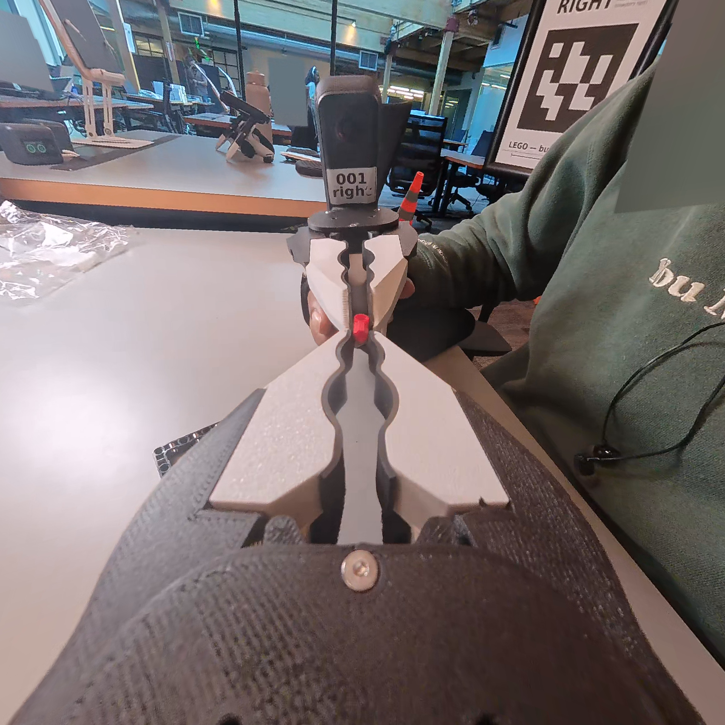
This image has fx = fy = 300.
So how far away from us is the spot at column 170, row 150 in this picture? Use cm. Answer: 92.8
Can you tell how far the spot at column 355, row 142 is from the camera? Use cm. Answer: 21.9
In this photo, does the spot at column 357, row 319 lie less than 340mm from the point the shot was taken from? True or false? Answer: True
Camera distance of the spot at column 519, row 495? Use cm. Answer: 6.6
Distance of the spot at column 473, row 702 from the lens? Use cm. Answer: 3.8
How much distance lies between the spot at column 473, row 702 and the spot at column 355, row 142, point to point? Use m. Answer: 0.271
